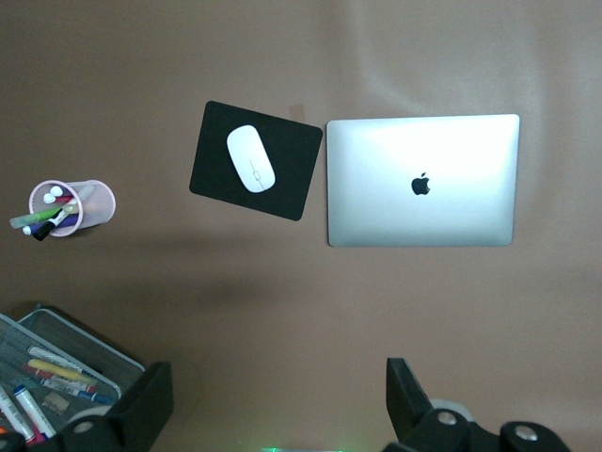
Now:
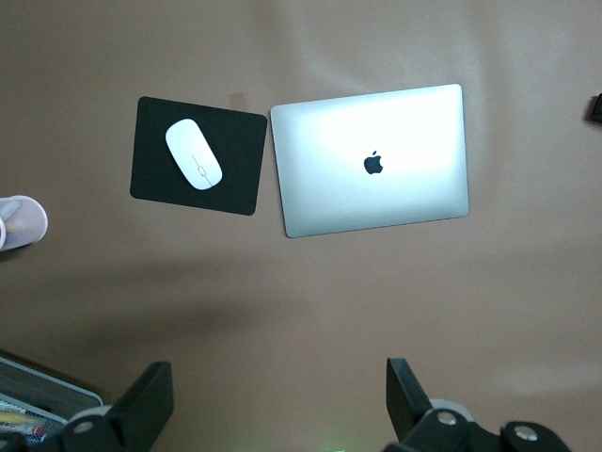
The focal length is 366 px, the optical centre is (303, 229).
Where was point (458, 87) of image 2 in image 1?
[516, 117]
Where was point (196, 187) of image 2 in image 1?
[249, 190]
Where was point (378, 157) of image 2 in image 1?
[426, 179]
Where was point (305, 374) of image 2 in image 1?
[330, 375]
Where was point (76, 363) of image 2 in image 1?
[126, 334]
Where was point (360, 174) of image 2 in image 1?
[407, 194]
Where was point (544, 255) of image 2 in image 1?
[586, 294]
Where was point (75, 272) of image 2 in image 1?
[134, 254]
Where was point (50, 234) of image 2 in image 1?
[116, 217]
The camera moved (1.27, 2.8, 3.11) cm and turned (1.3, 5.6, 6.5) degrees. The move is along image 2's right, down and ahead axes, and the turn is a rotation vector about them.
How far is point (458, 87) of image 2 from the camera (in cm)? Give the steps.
Match in image 1: (516, 117)
Lens distortion: small
Without the rotation = (516, 117) rotated by (-1.3, -5.6, -6.5) degrees = (457, 111)
Shift in y = 111 - 87 = 24 px
Pixels from centre = 111 - 229 = -118 px
Depth = (focal length * move down - pixels from centre * move ahead) / shift = (366 * 2.8 - (-118) * 3.11) / 24 = (1024.8 - (-366.98)) / 24 = 1391.78 / 24 = 58.0 cm
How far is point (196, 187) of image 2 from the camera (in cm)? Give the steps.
Match in image 1: (249, 190)
Lens distortion: small
Without the rotation = (249, 190) rotated by (-1.3, -5.6, -6.5) degrees = (208, 206)
Shift in y = 206 - 187 = 19 px
Pixels from centre = 206 - 229 = -23 px
Depth = (focal length * move down - pixels from centre * move ahead) / shift = (366 * 2.8 - (-23) * 3.11) / 19 = (1024.8 - (-71.53)) / 19 = 1096.33 / 19 = 57.7 cm
